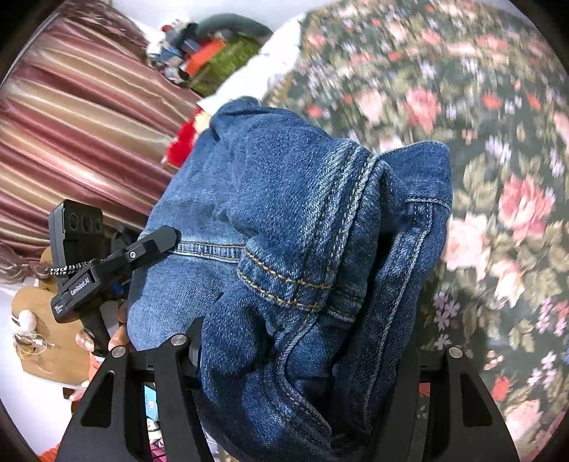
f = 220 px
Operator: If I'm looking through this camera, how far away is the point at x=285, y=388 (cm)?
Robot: 6.2 cm
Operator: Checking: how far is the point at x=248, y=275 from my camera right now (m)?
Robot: 0.074 m
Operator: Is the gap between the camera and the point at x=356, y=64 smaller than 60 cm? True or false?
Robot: true
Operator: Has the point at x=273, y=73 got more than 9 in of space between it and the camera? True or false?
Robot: true
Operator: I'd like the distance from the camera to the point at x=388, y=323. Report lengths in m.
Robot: 0.066 m
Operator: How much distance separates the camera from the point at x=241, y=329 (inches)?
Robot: 2.8 in
